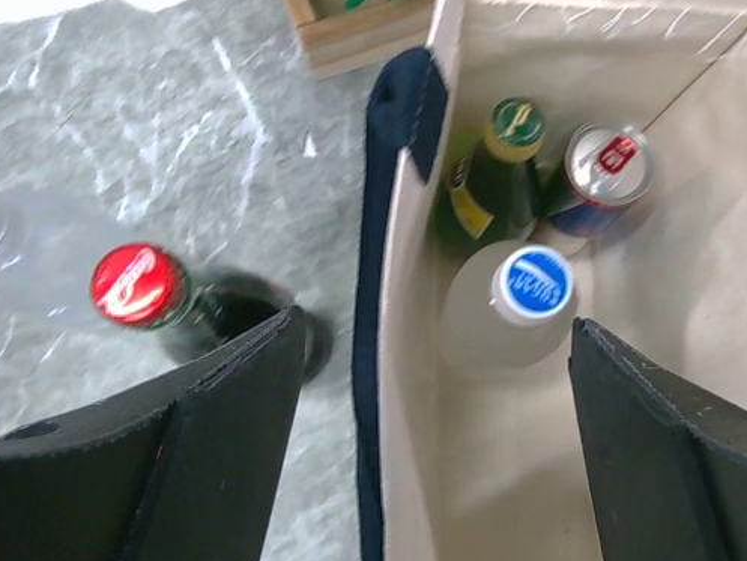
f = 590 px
Which way should I jog the tool to line it up with the white Pocari bottle seen at [511, 298], left or right?

Right, judging by the image.

am i left of the canvas bag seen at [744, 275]
(Y/N)

Y

How far apart sideways are the gripper tips and the green bottle seen at [487, 202], and in what direction?

Approximately 1.9 cm right.

What's nearer the fingertips, the can or the Coca-Cola bottle seen at [197, 307]?

It would be the Coca-Cola bottle.

